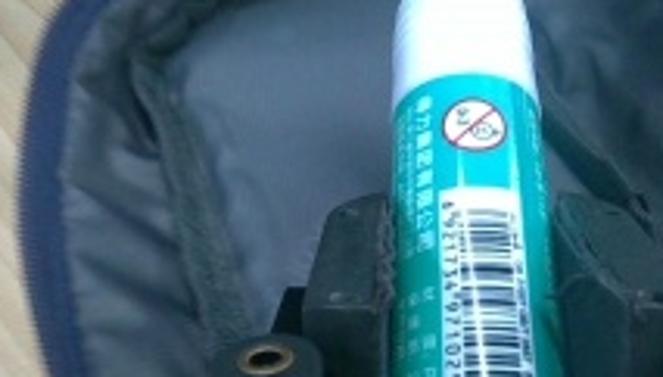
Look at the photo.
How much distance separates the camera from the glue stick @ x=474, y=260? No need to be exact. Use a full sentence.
The glue stick @ x=474, y=260 appears at a camera distance of 84 millimeters.

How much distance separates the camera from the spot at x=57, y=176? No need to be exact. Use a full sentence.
The spot at x=57, y=176 appears at a camera distance of 156 millimeters.

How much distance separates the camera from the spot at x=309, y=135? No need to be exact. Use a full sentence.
The spot at x=309, y=135 appears at a camera distance of 179 millimeters.

